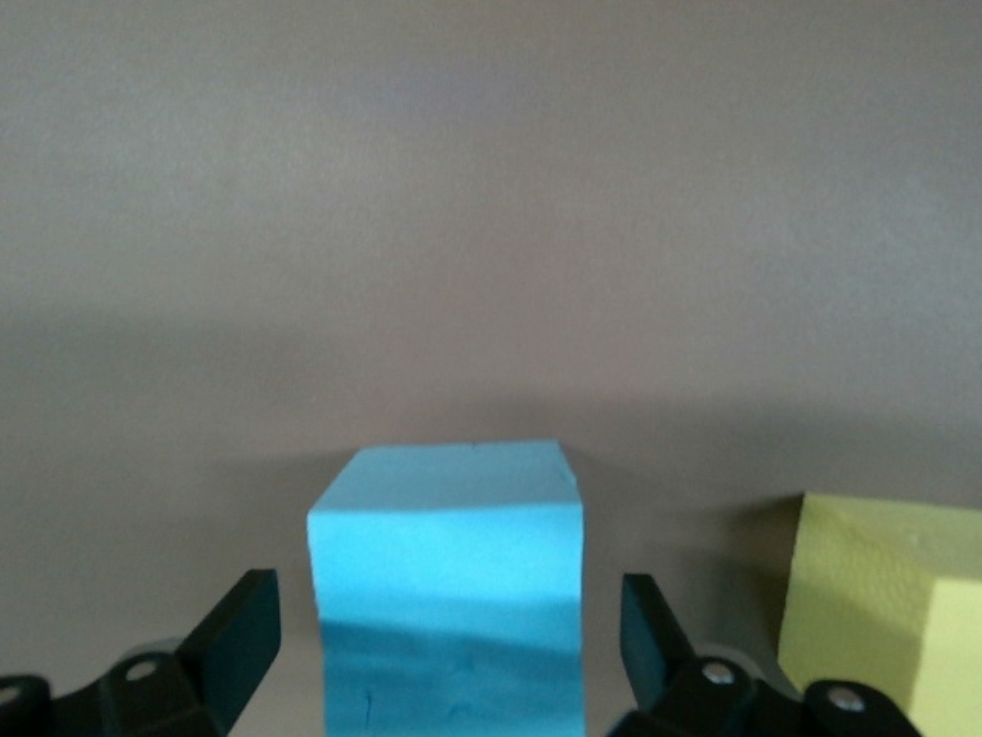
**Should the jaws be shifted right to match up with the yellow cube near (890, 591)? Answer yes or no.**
Yes.

